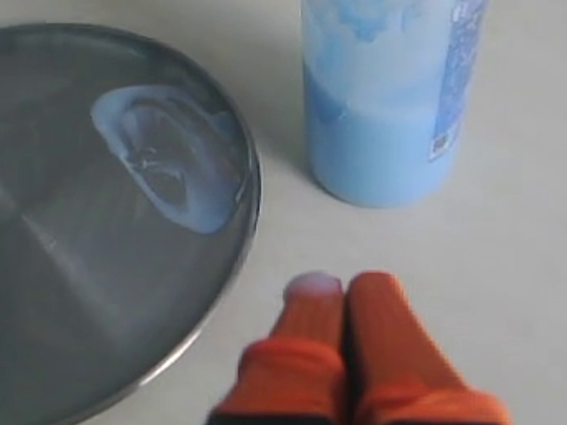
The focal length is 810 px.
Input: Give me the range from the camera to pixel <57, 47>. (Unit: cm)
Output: 52.2 cm
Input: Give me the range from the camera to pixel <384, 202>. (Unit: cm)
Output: 45.6 cm
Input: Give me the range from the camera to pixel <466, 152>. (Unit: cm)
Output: 48.2 cm
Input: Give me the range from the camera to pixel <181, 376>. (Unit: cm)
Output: 41.4 cm
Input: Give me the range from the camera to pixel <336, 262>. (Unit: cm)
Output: 44.4 cm
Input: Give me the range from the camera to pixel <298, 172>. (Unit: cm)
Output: 47.8 cm
